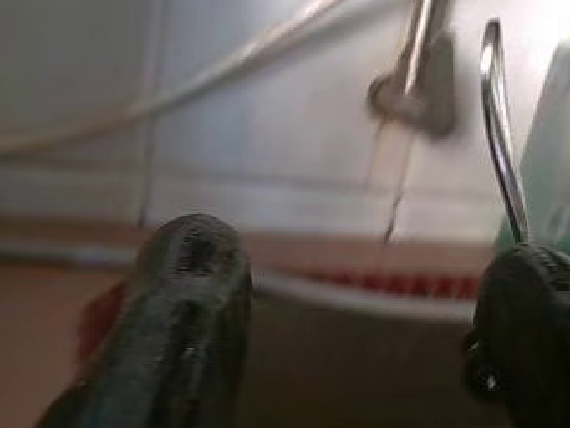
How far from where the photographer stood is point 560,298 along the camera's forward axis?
0.075m

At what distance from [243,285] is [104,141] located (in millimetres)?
381

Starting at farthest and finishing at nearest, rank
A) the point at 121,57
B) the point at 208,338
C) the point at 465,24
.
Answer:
the point at 465,24
the point at 121,57
the point at 208,338

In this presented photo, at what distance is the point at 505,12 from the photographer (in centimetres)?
50.3

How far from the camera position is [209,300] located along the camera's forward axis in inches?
2.86

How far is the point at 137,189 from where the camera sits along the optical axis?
0.463 meters

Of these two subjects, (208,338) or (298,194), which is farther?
(298,194)

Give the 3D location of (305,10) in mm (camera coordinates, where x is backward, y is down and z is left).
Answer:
(-441, -133, -14)

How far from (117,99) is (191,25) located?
6.7cm

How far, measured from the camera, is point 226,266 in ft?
0.267

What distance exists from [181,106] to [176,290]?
1.282ft

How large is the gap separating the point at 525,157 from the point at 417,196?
0.090m

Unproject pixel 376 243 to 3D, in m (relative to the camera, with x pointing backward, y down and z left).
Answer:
(-0.526, 0.023, -0.073)

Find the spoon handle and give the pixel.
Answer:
(502, 131)

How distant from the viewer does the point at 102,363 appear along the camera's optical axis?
0.064 m

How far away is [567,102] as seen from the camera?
0.488 m

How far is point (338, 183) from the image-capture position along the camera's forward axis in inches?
20.13

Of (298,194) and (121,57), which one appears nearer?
(121,57)
